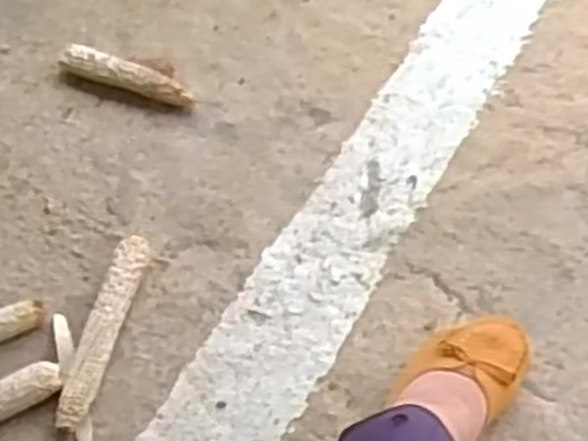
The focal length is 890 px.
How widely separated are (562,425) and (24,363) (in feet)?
1.67

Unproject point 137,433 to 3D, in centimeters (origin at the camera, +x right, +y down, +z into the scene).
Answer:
(-14.6, 19.8, 82.0)

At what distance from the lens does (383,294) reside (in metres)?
0.90

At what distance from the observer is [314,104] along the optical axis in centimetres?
102.9

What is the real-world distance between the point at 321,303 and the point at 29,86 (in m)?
0.44

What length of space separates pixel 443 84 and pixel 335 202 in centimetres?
20.6

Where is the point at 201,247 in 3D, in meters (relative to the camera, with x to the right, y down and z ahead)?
(-0.097, 0.028, 0.933)

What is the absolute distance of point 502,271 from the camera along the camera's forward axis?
908 mm

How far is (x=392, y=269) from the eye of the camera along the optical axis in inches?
36.03

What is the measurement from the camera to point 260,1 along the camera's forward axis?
110.7 centimetres

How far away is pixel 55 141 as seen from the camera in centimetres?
100.3

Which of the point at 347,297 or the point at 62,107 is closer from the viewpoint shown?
the point at 347,297

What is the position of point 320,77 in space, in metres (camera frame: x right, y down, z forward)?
(0.030, -0.166, 1.047)

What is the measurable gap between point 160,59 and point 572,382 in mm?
574

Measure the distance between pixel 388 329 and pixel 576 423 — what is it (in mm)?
191

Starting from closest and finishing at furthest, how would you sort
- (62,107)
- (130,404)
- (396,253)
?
1. (130,404)
2. (396,253)
3. (62,107)

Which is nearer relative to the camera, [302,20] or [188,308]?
[188,308]

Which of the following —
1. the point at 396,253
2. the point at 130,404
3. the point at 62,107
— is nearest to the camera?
the point at 130,404

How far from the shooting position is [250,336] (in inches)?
34.51

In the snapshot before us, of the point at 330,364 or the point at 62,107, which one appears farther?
the point at 62,107

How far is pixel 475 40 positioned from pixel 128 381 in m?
0.57

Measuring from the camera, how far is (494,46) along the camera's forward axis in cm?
106.9

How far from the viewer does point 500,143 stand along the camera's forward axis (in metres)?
0.99
